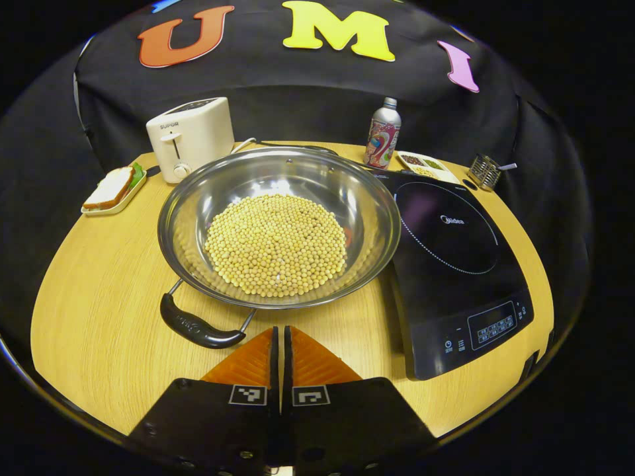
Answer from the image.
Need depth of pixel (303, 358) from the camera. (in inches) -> 3.9 in
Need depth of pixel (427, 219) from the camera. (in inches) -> 9.9 in
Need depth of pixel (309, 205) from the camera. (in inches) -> 11.8 in
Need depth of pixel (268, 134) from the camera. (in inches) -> 23.0 in
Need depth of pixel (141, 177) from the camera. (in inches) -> 12.5 in
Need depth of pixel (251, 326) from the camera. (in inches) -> 7.1 in
